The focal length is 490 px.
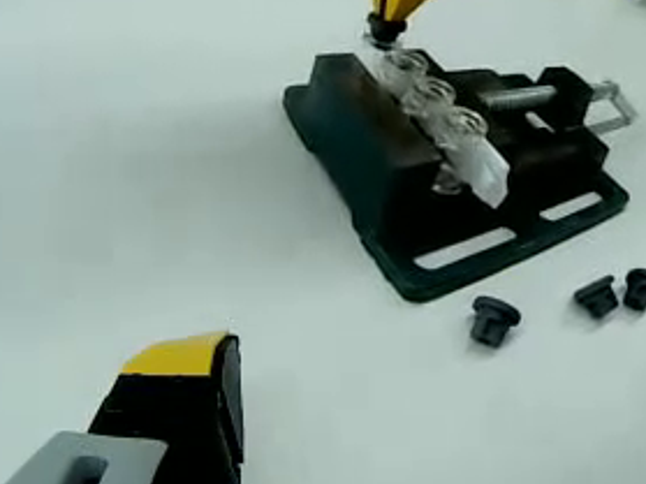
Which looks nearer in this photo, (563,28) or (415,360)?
(415,360)

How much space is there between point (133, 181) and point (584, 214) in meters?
0.21

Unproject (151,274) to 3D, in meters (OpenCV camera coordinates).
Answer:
(-0.066, 0.015, 0.178)

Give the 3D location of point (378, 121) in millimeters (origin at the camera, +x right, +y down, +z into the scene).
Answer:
(21, -46, 183)

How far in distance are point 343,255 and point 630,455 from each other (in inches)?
5.24

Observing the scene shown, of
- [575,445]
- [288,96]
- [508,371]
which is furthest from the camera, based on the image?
[288,96]

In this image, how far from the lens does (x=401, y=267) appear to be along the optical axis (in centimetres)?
18.7

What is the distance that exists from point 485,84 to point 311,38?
0.12 metres

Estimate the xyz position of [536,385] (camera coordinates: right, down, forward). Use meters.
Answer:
(0.073, 0.055, 0.162)

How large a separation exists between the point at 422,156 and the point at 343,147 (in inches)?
1.56

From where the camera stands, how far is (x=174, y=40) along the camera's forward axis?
28.3 cm

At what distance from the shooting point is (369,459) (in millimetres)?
143

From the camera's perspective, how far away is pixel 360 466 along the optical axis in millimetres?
142

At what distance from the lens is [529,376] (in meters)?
0.17

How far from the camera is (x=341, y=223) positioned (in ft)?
0.68

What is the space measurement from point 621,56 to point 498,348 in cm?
38.3

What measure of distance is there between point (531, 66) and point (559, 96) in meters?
0.12

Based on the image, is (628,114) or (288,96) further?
(628,114)

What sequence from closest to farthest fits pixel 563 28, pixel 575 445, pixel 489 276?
pixel 575 445
pixel 489 276
pixel 563 28

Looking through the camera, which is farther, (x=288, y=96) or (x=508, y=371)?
(x=288, y=96)

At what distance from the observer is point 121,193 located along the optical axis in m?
0.20

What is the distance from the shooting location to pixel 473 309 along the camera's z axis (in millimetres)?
183

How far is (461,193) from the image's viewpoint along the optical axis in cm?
19.0
